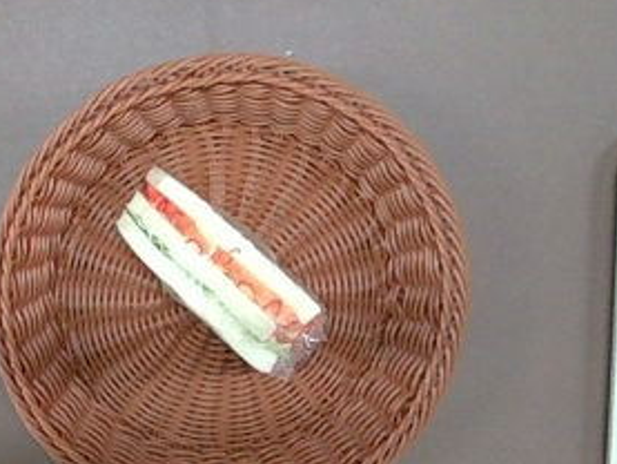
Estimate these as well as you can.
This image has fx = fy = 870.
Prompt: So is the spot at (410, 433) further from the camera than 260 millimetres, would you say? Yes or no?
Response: Yes.

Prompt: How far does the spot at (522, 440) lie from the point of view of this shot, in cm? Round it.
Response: About 62 centimetres.

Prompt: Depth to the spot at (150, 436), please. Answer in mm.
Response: About 568 millimetres.

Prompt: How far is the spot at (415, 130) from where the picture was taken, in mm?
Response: About 592 millimetres.

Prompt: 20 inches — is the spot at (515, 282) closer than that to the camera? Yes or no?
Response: No.

